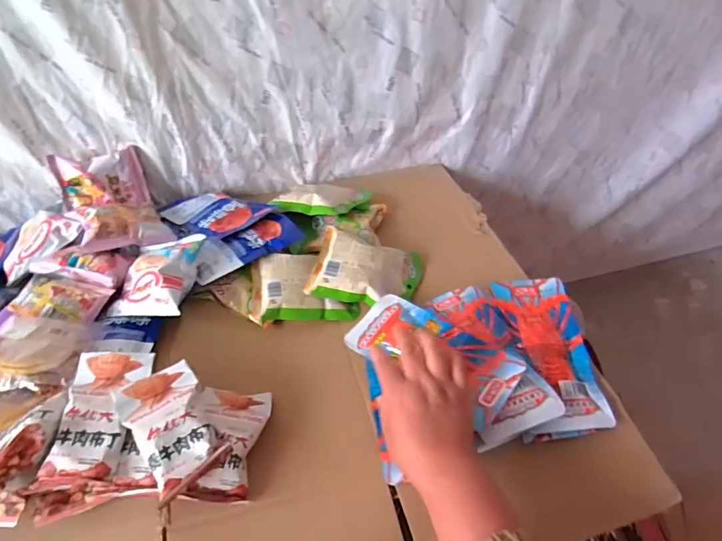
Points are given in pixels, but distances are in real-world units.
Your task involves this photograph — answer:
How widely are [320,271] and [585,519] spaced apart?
40.8cm

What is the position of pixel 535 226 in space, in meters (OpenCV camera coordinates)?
(0.418, -0.104, 1.069)

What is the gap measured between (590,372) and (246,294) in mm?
440

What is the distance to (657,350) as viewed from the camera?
111.0 centimetres

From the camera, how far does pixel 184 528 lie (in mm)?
429

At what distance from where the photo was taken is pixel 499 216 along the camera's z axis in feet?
3.313

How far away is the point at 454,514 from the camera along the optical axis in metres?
0.370

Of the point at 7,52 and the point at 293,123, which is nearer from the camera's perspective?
the point at 7,52

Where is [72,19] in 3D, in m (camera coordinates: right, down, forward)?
(-0.354, -0.308, 0.549)

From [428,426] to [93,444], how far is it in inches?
12.53

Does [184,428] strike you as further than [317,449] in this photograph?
No

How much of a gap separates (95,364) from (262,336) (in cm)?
19.1

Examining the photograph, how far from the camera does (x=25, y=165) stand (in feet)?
2.180

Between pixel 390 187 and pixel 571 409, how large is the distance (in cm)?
48.2

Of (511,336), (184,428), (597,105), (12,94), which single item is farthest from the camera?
(597,105)

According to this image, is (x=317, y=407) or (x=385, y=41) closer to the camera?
(x=317, y=407)

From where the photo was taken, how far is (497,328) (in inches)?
21.90

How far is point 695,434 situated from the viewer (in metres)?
0.972

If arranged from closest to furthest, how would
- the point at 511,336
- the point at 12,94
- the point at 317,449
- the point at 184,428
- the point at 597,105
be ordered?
the point at 184,428 < the point at 317,449 < the point at 511,336 < the point at 12,94 < the point at 597,105

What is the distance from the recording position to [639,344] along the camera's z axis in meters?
1.137

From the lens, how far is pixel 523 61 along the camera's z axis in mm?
759

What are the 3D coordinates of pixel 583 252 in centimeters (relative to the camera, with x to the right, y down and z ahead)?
(57.6, -4.6, 115.7)

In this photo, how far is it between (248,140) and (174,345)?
353mm
